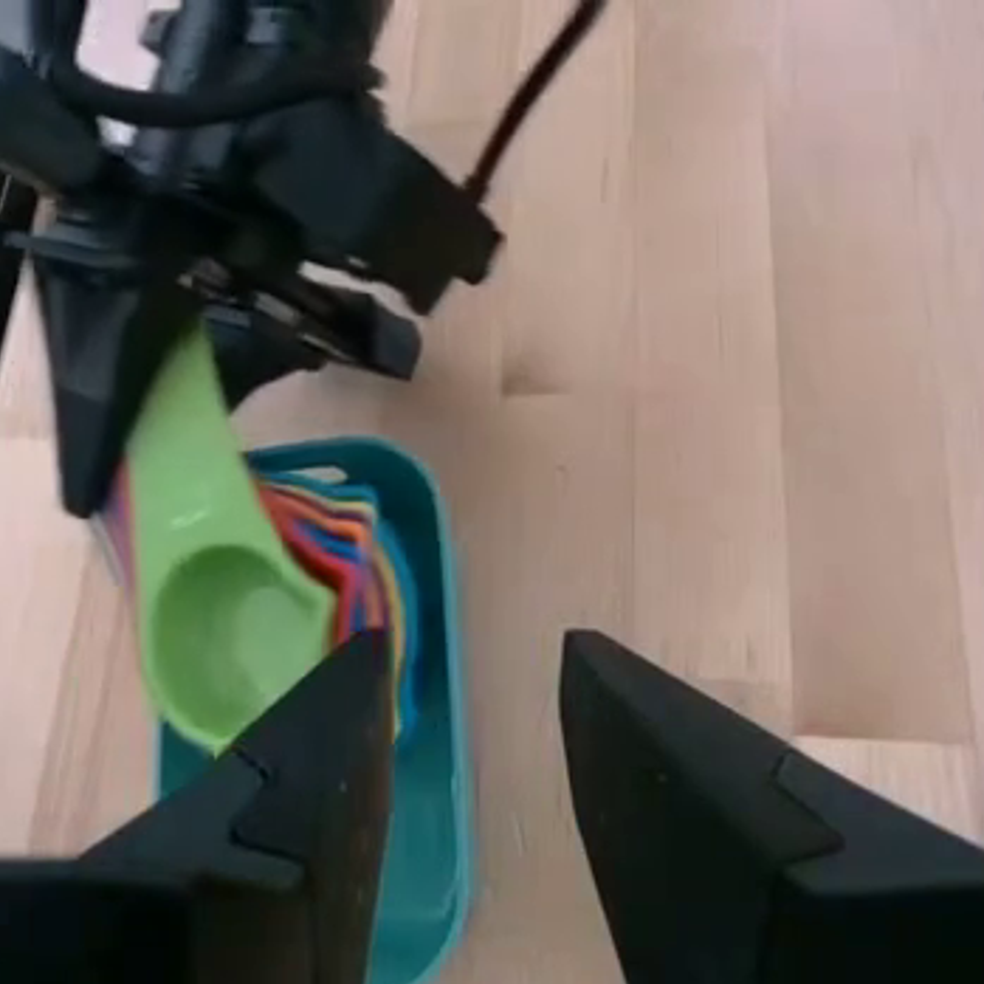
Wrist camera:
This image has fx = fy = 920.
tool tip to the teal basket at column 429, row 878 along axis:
0.14 m
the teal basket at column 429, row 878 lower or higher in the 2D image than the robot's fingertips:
Lower
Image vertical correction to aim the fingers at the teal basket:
Down
